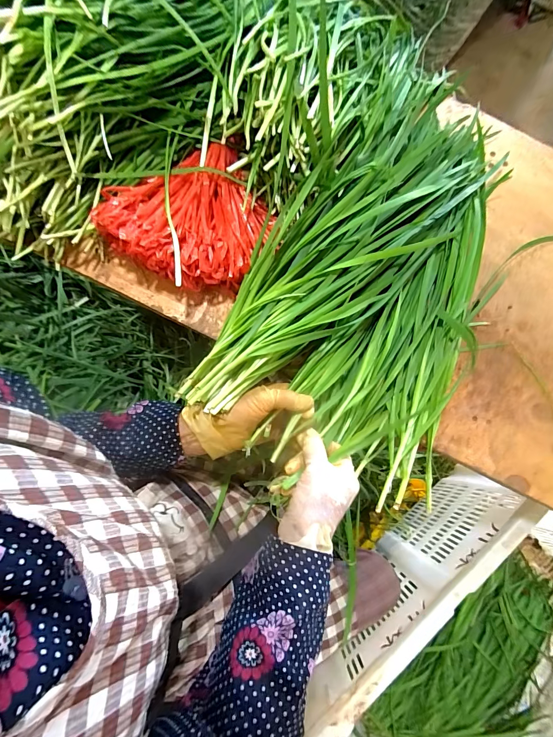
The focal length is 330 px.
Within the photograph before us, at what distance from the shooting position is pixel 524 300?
0.445m

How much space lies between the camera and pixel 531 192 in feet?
1.578

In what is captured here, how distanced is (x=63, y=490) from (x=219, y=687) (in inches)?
7.83

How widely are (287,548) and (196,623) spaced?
0.635ft

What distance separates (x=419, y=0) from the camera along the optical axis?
1138 millimetres

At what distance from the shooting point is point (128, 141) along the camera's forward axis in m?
0.407

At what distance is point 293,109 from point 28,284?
25.27 inches

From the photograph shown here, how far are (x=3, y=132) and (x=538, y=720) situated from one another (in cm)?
119.5

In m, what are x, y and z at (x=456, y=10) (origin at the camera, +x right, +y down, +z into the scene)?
(0.576, -1.121, 1.177)

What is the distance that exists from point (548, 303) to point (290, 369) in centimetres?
36.0

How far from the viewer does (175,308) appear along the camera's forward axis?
1.365 ft

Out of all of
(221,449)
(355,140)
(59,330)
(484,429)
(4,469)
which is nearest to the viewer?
(4,469)

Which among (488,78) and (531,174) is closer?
(531,174)

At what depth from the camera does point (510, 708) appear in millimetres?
586

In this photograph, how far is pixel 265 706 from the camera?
221 mm

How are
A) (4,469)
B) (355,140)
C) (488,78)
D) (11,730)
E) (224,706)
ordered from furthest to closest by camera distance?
(488,78)
(355,140)
(224,706)
(4,469)
(11,730)

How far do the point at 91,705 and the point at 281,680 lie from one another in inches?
5.60

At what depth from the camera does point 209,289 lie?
1.384ft

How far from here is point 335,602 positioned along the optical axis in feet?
1.483

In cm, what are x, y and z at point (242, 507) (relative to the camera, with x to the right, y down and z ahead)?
(-4.7, 19.5, 43.5)

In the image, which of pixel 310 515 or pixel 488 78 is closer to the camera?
pixel 310 515

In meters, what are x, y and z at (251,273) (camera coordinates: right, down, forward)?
(-0.028, -0.105, 0.398)

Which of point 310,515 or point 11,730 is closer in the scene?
point 11,730
